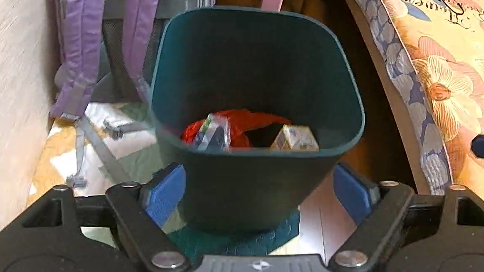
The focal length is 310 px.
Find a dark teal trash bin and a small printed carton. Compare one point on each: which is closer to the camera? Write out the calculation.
Dark teal trash bin: at (255, 107), depth: about 53.3 cm
Small printed carton: at (296, 139), depth: about 41.8 cm
Comparison: 41.8 < 53.3
Closer to the camera: small printed carton
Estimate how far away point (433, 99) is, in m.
0.807
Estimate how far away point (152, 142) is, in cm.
56.0
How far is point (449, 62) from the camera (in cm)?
89.9
